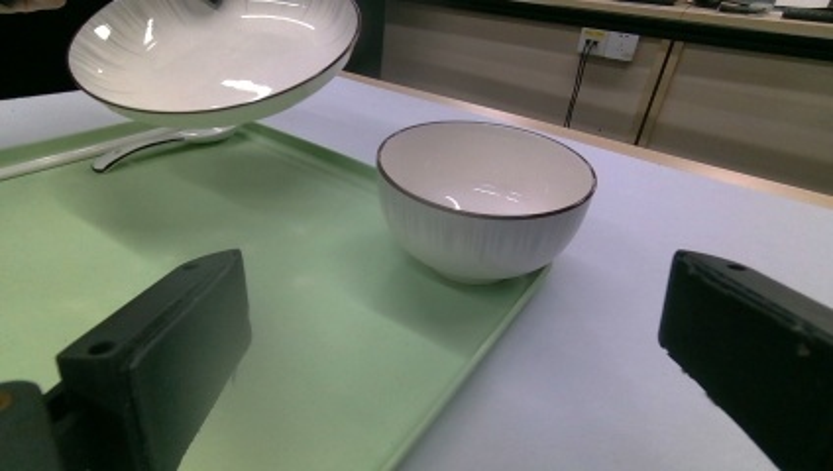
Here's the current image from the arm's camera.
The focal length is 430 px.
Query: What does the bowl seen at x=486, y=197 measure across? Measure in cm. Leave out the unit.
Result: 9.9
